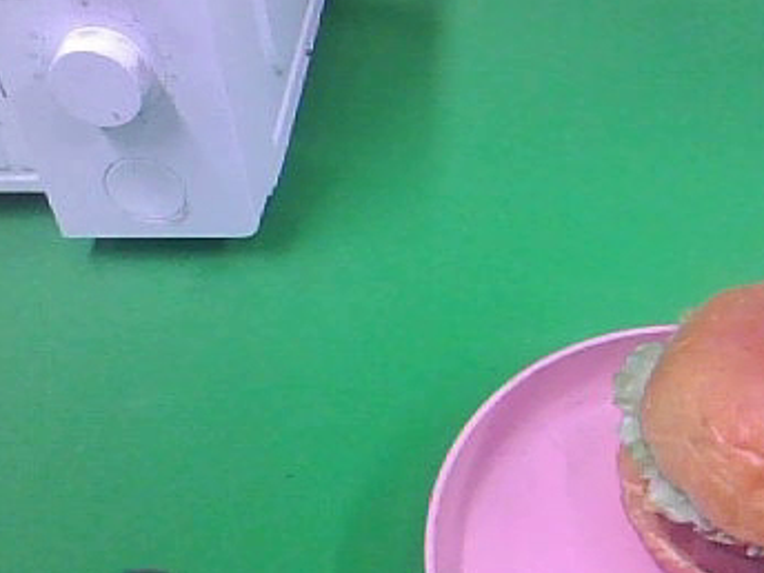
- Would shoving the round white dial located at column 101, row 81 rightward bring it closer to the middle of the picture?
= yes
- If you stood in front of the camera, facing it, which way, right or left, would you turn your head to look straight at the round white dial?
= right
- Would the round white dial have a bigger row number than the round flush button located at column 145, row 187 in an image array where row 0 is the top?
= no
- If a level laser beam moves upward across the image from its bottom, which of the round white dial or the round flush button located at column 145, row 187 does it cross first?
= the round flush button
